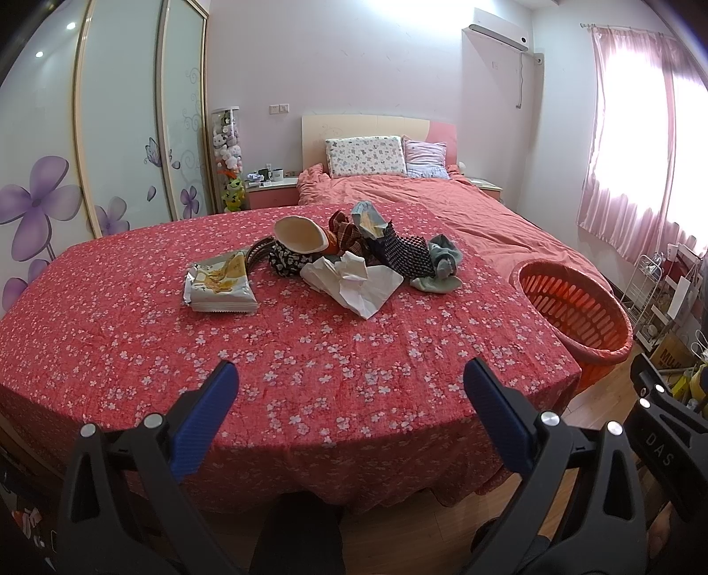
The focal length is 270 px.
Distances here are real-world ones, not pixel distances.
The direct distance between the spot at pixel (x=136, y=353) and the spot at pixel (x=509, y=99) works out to 348.1 centimetres.
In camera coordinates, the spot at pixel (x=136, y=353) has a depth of 23.9 centimetres.
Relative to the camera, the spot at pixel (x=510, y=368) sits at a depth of 24.3 centimetres.
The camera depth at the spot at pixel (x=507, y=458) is 6.6 centimetres.
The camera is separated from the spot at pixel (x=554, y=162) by 210.9 centimetres.
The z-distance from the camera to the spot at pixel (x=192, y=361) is 24.2 centimetres.
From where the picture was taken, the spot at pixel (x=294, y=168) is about 226.2 centimetres away.
